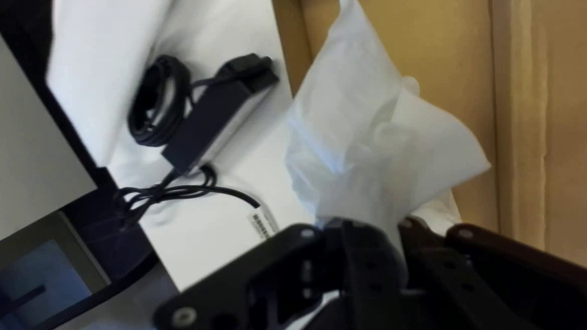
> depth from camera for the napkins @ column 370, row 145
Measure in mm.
about 142 millimetres
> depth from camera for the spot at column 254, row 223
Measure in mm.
about 339 millimetres
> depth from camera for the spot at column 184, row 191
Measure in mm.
about 340 millimetres
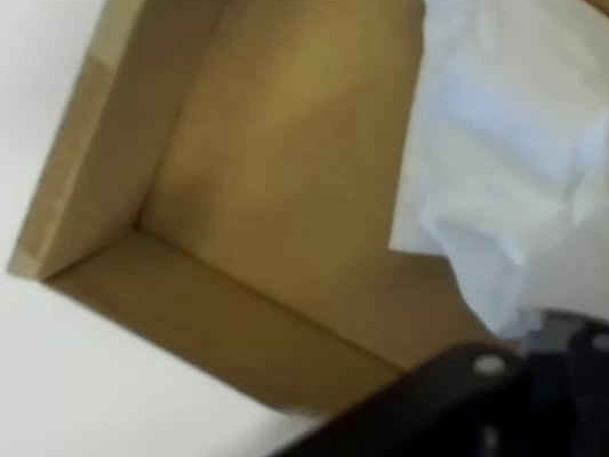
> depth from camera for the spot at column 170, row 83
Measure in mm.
about 218 millimetres
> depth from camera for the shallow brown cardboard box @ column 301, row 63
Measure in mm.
about 216 millimetres
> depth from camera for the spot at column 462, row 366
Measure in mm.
about 117 millimetres
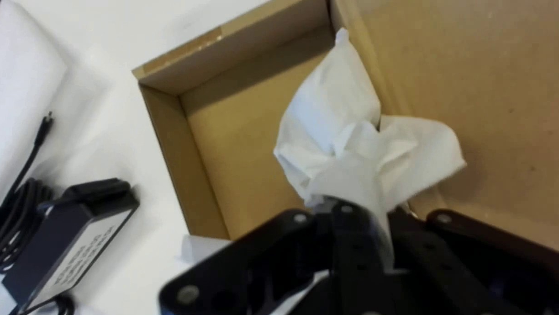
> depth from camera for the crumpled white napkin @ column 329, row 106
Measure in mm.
about 151 millimetres
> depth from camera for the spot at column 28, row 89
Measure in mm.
about 250 millimetres
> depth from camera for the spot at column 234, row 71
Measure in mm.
about 232 millimetres
